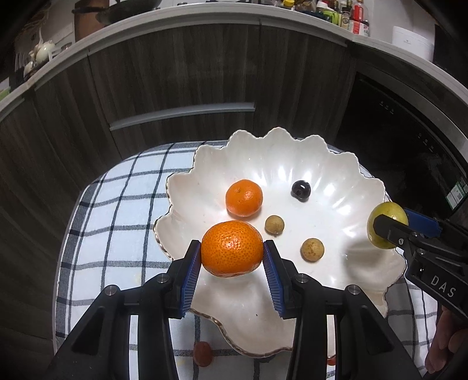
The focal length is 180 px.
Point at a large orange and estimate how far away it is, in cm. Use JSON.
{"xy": [231, 245], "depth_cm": 10.5}
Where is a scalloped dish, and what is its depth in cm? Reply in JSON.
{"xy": [342, 201], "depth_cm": 22.7}
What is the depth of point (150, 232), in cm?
21.6
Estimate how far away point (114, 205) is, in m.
0.239
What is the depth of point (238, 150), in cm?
24.8
